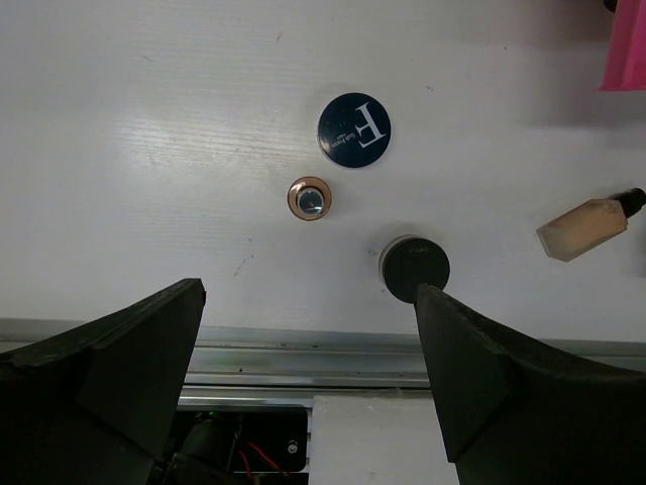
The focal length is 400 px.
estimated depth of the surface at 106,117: 35.0 cm
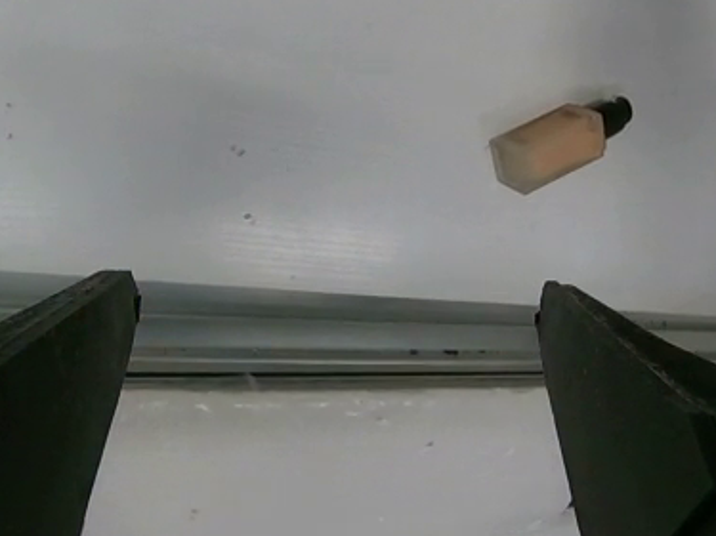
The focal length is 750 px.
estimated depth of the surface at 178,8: 37.0 cm
